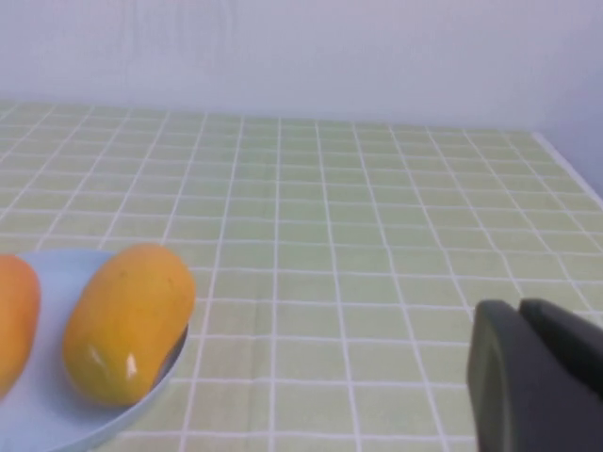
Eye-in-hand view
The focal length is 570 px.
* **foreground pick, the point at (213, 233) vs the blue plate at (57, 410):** the blue plate at (57, 410)
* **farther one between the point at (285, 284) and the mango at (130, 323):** the point at (285, 284)
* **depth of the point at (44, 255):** 0.435 metres
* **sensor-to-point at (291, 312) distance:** 0.421 metres
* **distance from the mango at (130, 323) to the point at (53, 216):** 0.236 metres
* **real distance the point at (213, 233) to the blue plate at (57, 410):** 0.215 metres
